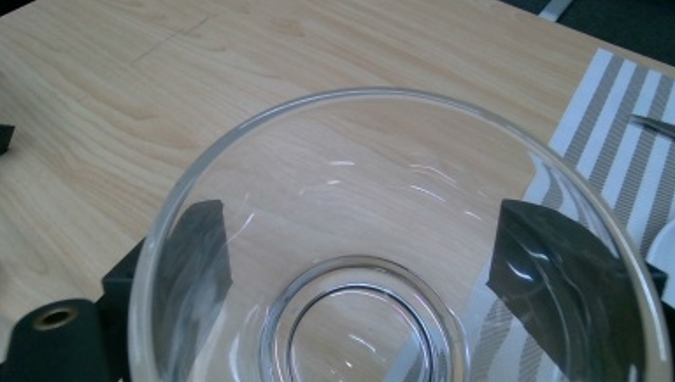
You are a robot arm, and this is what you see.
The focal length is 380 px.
Question: What depth would a depth sensor at the camera report for the placemat seen at <621, 134>? Use a full sentence.
Answer: The placemat seen at <621, 134> is at a depth of 32.5 cm.

Question: From this vantage point, how far off is point <14, 265>? Use a full sentence.
Answer: The camera's distance to point <14, 265> comes out to 23.5 cm.

Question: What's the z-distance of point <668, 123> from the camera? Use a full sentence.
Answer: Point <668, 123> lies at roughly 32.9 cm from the camera.

Question: which is nearer, point <13, 272> or point <572, 69>
Use a full sentence.
Answer: Between point <13, 272> and point <572, 69>, the lens is nearest to point <13, 272>.

Question: In three-dimensional space, how far apart are point <14, 265> and the placemat seen at <621, 134>? Use a full sentence.
Answer: Between point <14, 265> and the placemat seen at <621, 134>, the distance is 46.3 cm.

Question: In three-dimensional space, how far apart are point <586, 148> and point <13, 272>? Use a full sentence.
Answer: The distance separating point <586, 148> and point <13, 272> is roughly 42.4 cm.

Question: Compared with point <0, 95>, is point <609, 70> farther from the camera?
Answer: Yes.

Question: Find the depth of point <586, 148>. Use a full sentence.
Answer: Point <586, 148> has a depth from the camera of 31.4 cm.

